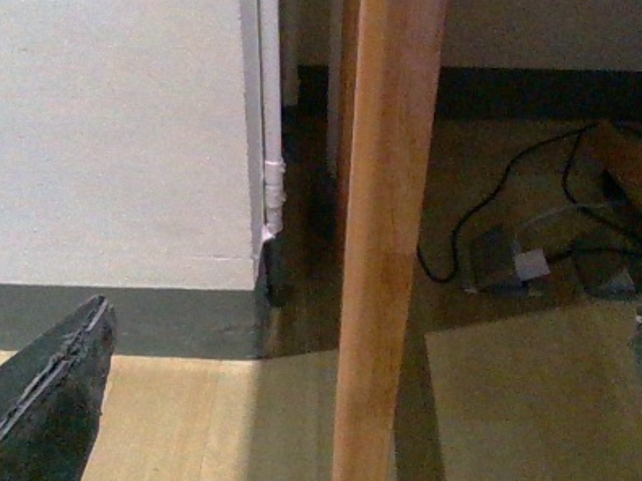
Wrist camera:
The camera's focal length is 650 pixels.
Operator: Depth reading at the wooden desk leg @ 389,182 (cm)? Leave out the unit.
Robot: 33.8
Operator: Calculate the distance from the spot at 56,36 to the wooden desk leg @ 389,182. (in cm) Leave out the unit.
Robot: 41.9
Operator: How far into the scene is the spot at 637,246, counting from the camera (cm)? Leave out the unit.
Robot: 113.5
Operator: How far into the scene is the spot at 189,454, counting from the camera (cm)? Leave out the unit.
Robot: 77.5
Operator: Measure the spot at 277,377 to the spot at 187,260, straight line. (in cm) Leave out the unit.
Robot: 21.6
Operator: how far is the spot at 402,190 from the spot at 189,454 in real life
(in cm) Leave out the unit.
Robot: 55.0
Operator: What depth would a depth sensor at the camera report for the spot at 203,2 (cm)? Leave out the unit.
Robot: 58.6
